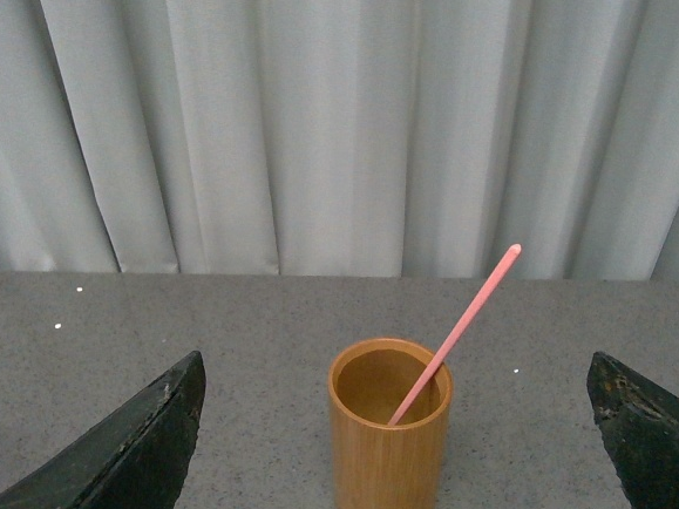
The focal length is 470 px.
Input: Depth reading at point [324, 115]? (in m)
Output: 0.549
Input: Compare the depth of point [460, 137] and point [156, 393]. Which is farther?
Output: point [460, 137]
Input: What's the distance to point [365, 278] from the camera position? (in m)
Output: 0.641
Input: If you measured straight from point [156, 393] to point [62, 42] with a ruler, what would you get? (in m)
Output: 0.546
Input: Camera distance of point [242, 87]? (in m)
Output: 0.525
Input: How far away does point [62, 42] sit from the point where this was shot? (in m)
Output: 0.496
